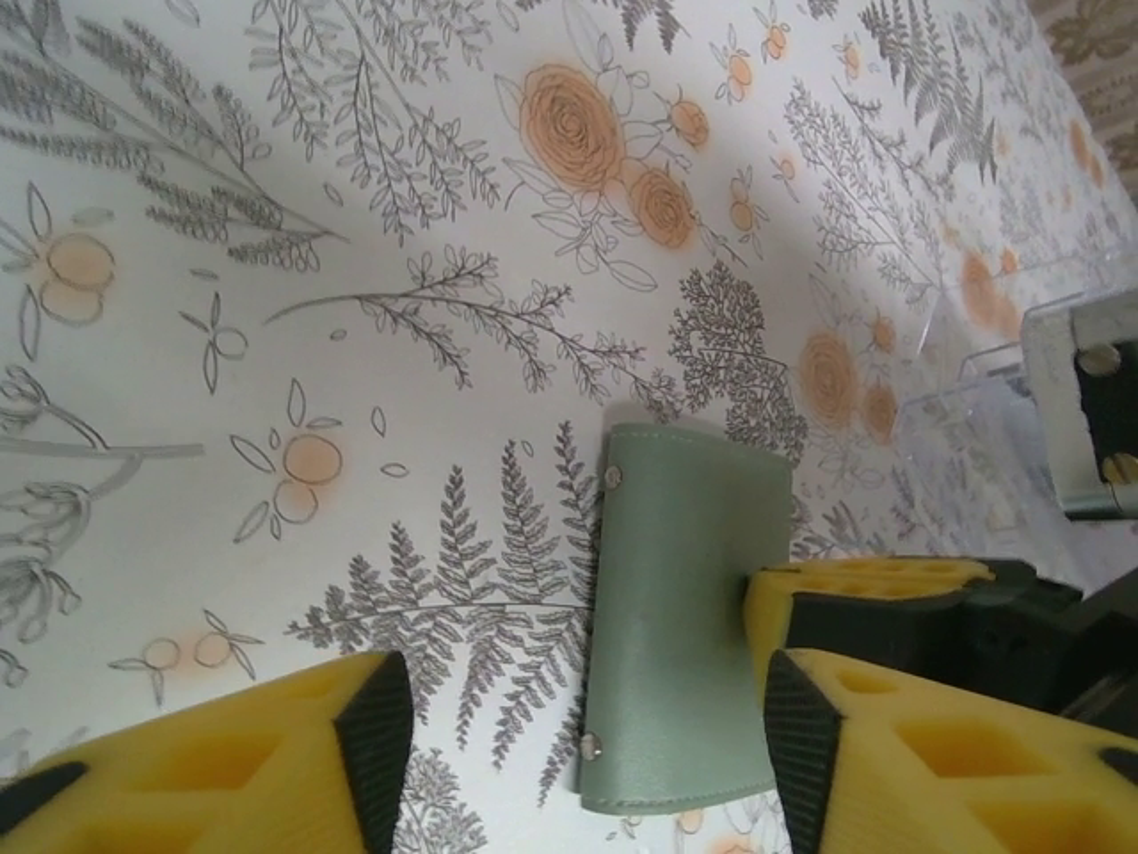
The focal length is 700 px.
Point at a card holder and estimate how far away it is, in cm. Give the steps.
Pixel: (697, 506)
Endpoints: (674, 811), (700, 434)
Size in pixels = √((700 - 674)² + (811 - 434)²) = 378 px
Physical size ≈ 10.8 cm
Depth = focal length × physical size / size in pixels = 700 × 10.8 / 378 = 20.0 cm
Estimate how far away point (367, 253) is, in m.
0.168
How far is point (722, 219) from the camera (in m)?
0.254
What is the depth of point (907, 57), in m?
0.366
